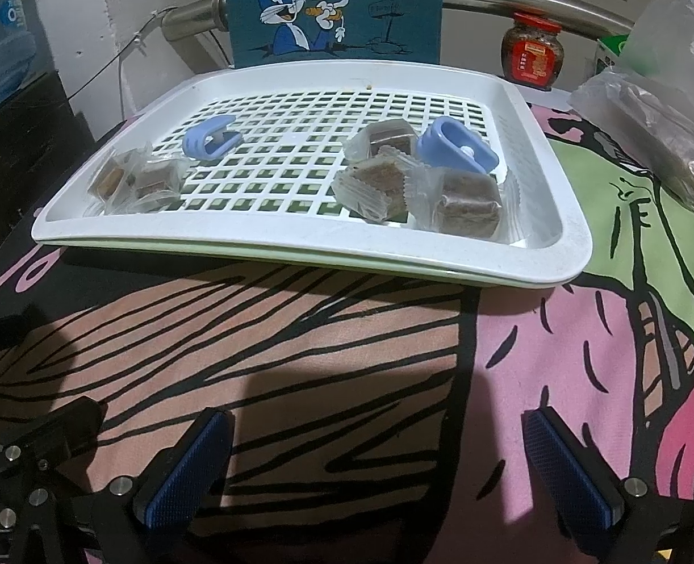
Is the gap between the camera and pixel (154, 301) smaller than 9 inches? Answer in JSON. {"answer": true}
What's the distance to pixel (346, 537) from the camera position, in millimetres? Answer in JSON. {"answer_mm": 85}
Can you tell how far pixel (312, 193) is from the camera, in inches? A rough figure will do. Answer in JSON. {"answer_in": 7}
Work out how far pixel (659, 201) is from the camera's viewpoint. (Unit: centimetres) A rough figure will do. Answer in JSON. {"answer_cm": 18}
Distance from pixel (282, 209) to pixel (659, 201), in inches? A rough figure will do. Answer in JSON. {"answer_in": 11}
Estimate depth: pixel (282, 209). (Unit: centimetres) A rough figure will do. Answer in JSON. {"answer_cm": 17}
